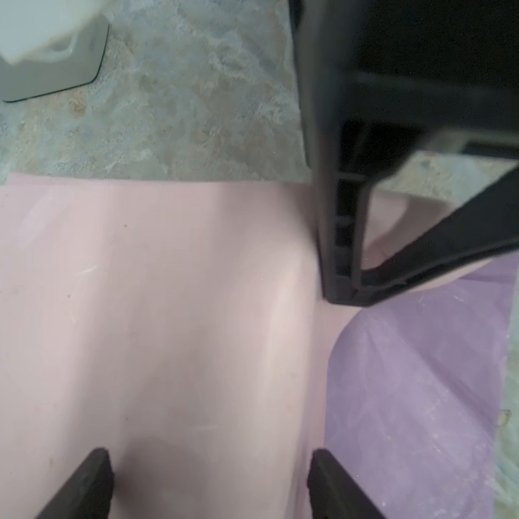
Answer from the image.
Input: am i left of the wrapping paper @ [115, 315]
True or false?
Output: False
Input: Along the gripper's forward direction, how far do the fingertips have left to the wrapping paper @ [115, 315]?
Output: About 3.7 cm
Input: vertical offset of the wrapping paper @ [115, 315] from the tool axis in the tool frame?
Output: 2.0 cm up
